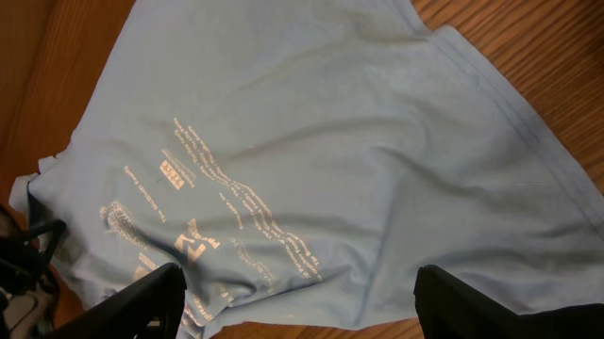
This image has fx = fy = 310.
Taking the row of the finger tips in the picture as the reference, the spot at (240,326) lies below it.
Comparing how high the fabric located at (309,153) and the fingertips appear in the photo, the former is higher.
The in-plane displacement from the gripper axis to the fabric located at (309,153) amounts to 1 cm to the right and 4 cm down.
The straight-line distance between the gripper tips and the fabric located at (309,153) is 21 cm.
